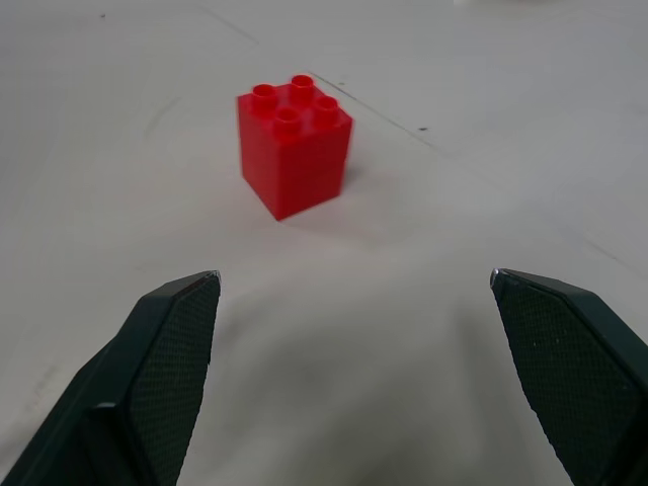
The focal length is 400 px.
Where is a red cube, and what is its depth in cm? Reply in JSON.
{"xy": [294, 127], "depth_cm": 12.7}
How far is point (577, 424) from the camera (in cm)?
6.8
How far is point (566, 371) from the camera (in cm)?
7.2
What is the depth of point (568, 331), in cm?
7.2
